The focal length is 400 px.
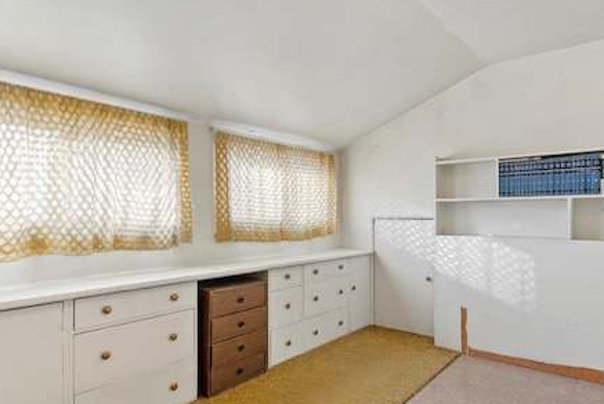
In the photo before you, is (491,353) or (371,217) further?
(371,217)

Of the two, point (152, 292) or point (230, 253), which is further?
point (230, 253)

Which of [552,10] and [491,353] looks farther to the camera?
[491,353]

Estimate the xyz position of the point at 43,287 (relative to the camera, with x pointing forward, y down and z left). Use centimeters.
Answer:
(212, 46, 140)

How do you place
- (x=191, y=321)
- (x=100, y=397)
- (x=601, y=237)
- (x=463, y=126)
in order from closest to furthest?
(x=100, y=397), (x=191, y=321), (x=601, y=237), (x=463, y=126)

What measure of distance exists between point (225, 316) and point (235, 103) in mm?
1540

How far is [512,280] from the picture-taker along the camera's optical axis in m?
3.06

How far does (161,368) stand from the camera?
2.26 meters

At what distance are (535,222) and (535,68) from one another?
1242 millimetres

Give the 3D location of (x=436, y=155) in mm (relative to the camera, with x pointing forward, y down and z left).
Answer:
(3738, -427, -1254)

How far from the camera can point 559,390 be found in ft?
8.41

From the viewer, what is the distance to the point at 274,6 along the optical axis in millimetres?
2154

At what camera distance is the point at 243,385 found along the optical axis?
2651 mm

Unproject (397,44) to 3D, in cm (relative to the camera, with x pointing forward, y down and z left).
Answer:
(280, -108, -66)

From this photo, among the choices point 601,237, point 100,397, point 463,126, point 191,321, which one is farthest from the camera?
point 463,126

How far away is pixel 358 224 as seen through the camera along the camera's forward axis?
4299 millimetres

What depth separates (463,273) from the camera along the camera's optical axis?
3291 millimetres

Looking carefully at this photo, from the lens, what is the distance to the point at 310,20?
232 cm

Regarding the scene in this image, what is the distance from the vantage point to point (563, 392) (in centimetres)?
254

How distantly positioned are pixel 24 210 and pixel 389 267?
309 centimetres

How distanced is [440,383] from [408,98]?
2405 millimetres

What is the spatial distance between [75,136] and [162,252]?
941 mm

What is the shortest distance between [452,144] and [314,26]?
1886 mm
